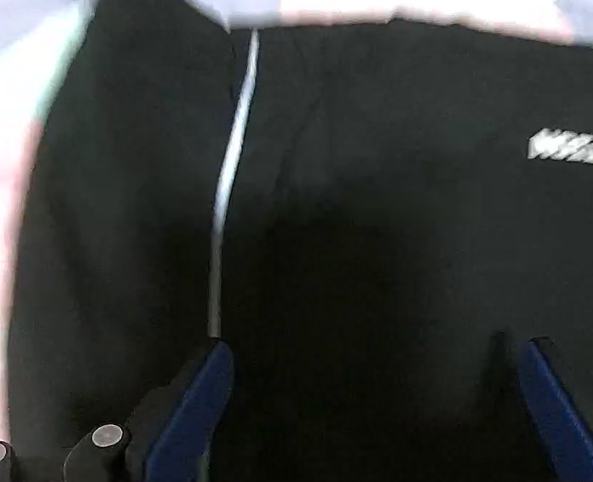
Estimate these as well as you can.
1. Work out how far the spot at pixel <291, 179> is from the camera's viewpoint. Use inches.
6.9 inches
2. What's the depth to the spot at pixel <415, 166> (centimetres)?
16.3 centimetres
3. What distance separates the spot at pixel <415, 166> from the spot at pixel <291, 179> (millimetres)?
48 millimetres
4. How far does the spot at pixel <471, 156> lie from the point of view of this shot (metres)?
0.161 metres
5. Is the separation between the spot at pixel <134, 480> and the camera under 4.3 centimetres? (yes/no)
no
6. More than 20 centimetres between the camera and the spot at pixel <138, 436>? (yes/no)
no
